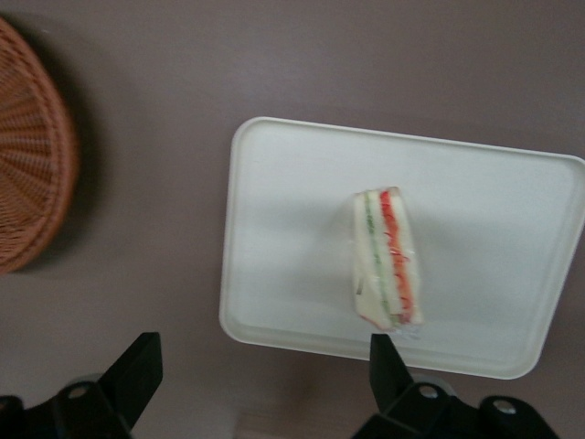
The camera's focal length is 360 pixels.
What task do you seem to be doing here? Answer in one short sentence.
I seem to be moving food between a tray and a basket.
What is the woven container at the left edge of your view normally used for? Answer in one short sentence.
It is normally used for holding or serving things such as bread or fruit.
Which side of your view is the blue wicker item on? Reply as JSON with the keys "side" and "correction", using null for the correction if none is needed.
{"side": "left", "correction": "The wicker item is reddish-brown, not blue."}
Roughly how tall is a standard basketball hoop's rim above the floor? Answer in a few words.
About 3 metres (10 feet).
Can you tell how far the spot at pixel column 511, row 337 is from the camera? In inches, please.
16.3
